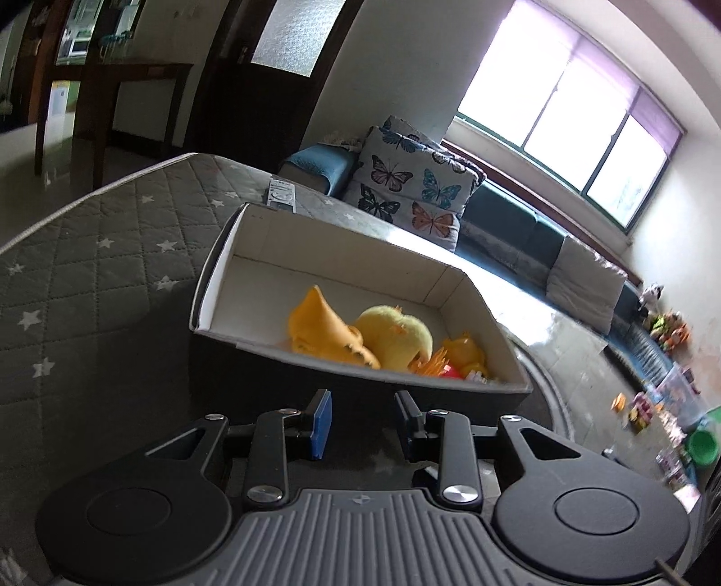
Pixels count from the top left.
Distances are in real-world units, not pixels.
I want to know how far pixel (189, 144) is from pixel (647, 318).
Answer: 11.8 ft
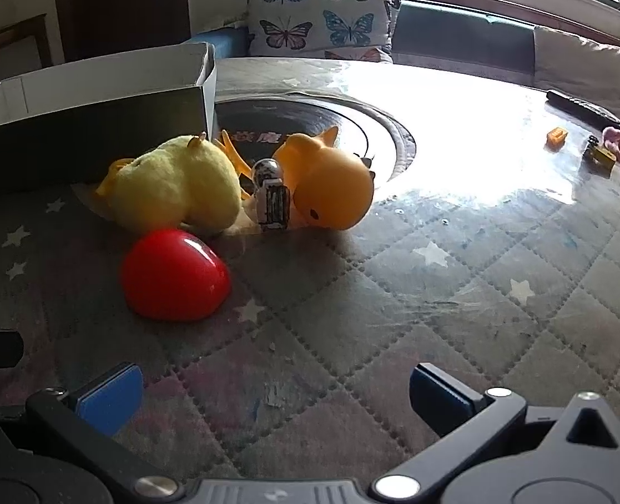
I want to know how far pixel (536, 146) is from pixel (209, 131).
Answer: 1.1 ft
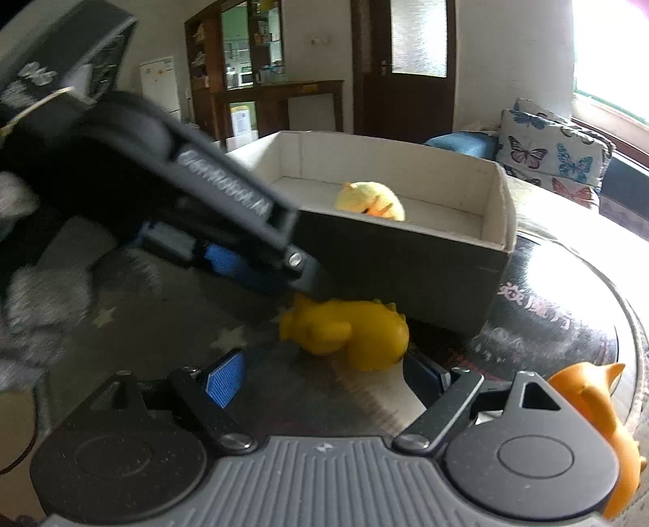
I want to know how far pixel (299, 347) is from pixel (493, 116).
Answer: 6.4 ft
